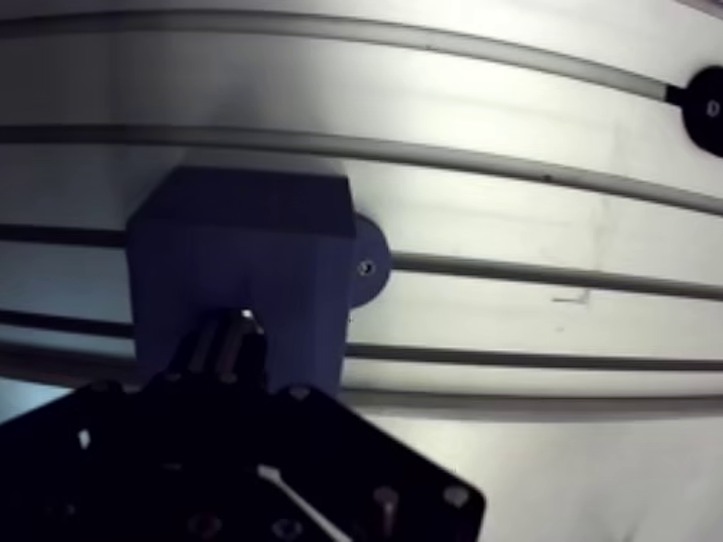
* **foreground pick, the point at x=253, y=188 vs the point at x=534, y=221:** the point at x=253, y=188
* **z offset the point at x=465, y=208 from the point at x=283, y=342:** 6.0 centimetres
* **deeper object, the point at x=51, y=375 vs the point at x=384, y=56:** the point at x=51, y=375
